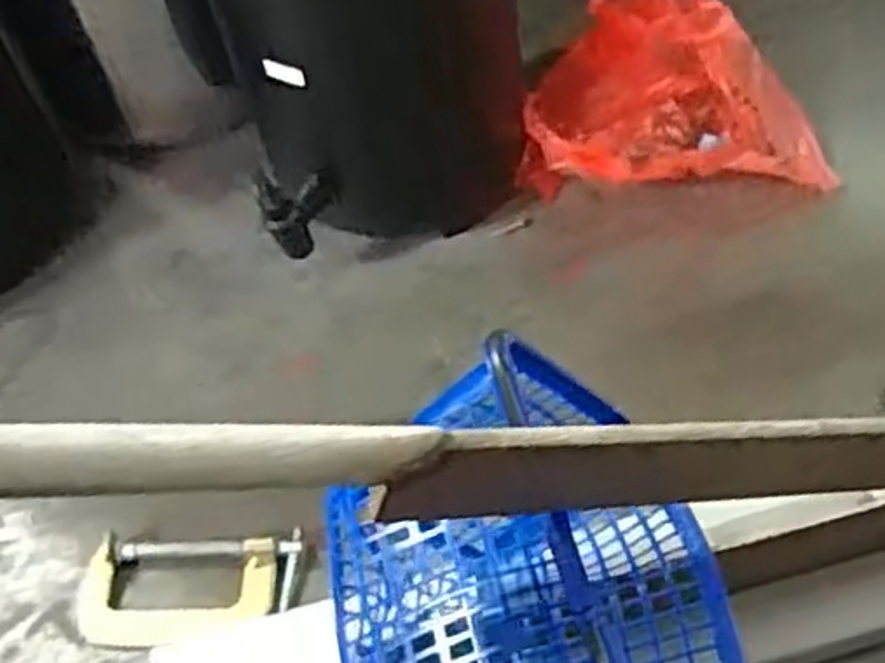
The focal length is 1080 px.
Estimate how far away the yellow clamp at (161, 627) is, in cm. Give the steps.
Edges: (75, 592), (298, 588)
Actual size ≈ 14.8 cm
Size in the image = √((298 - 75)² + (592 - 588)²) = 223 px
Distance from the camera = focal length × actual size / size in the image = 1080 × 14.8 / 223 = 71.7 cm
